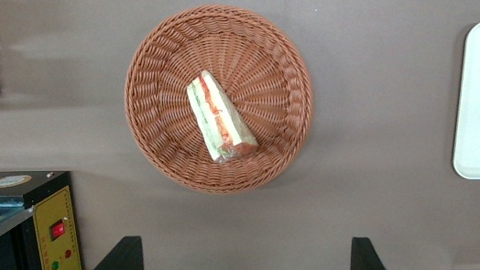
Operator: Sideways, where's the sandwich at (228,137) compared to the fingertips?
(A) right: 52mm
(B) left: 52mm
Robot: B
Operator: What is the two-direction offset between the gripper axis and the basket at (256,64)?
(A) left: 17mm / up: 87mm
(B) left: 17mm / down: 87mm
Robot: A
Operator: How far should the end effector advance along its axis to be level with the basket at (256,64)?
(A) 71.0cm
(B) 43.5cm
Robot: B
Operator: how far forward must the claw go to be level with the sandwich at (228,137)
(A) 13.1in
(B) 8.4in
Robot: A
